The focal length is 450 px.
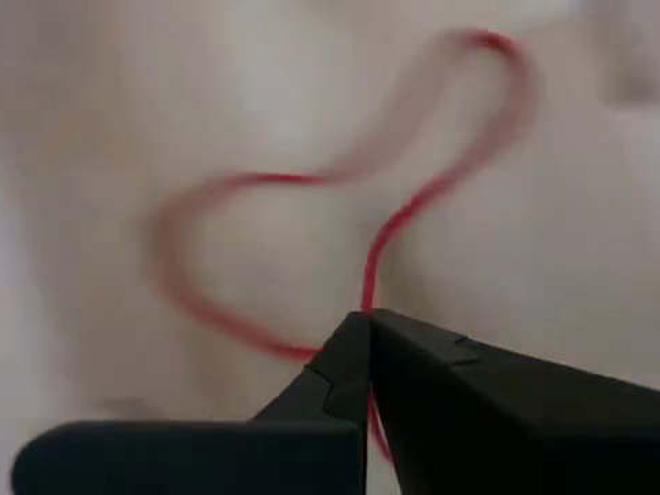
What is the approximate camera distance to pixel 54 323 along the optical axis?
128 millimetres

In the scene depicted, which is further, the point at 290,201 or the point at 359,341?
the point at 290,201

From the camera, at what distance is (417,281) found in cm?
11.9

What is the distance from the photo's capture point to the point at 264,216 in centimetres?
12.3

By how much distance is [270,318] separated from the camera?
0.402 feet

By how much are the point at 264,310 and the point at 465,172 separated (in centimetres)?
6.6

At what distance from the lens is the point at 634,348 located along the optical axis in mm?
114

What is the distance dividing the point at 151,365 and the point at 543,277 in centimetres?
11.0

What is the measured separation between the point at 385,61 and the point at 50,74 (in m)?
0.099

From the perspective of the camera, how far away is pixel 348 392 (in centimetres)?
6.6

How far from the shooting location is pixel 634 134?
116 mm

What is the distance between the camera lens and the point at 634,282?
115 mm

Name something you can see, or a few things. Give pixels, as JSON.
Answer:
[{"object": "red rubber band", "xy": [337, 248]}]

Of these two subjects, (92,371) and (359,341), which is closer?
(359,341)

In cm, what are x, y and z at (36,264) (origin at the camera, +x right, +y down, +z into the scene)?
(-8.6, 0.5, 12.9)

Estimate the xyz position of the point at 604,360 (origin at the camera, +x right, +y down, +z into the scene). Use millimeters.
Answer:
(71, 29, 115)

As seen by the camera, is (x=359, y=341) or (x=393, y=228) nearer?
(x=359, y=341)

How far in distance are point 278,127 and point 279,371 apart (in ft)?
0.222
